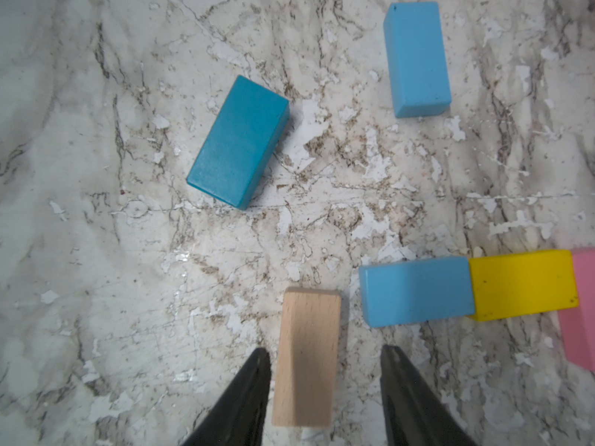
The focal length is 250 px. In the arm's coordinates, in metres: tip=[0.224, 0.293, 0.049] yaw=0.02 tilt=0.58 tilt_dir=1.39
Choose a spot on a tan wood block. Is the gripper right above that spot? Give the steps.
Tan wood block: pixel (307, 361)
Where the gripper would land: (313, 336)
Gap right in the picture ~ -0.002 m
Gap up in the picture ~ -0.011 m
Picture right, in the arm's axes = (cos(yaw), sin(yaw)) = (cos(0.02), sin(0.02)) = (1.000, 0.020)
Picture up, in the arm's axes = (-sin(yaw), cos(yaw)) = (-0.020, 1.000)
Move = gap right * picture right + gap up * picture up = -0.002 * (1.000, 0.020) + (-0.011) * (-0.020, 1.000) = (-0.002, -0.011) m
Goal = tip + move = (0.224, 0.293) + (-0.002, -0.011) = (0.222, 0.282) m
Length of the move = sqrt((-0.002)**2 + (-0.011)**2) = 0.011 m
Lined up (within 0.02 m)? 0.011 < 0.02, so yes
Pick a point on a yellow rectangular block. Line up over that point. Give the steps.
Yellow rectangular block: pixel (520, 284)
Where the gripper would land: (313, 336)
Gap right in the picture ~ 0.112 m
Gap up in the picture ~ 0.024 m
Picture right, in the arm's axes = (cos(yaw), sin(yaw)) = (cos(0.02), sin(0.02)) = (1.000, 0.020)
Picture up, in the arm's axes = (-sin(yaw), cos(yaw)) = (-0.020, 1.000)
Move = gap right * picture right + gap up * picture up = 0.112 * (1.000, 0.020) + 0.024 * (-0.020, 1.000) = (0.112, 0.026) m
Goal = tip + move = (0.224, 0.293) + (0.112, 0.026) = (0.336, 0.319) m
Length of the move = sqrt(0.112**2 + 0.026**2) = 0.115 m
Lined up to begin with (within 0.02 m)? 0.115 >= 0.02, so no
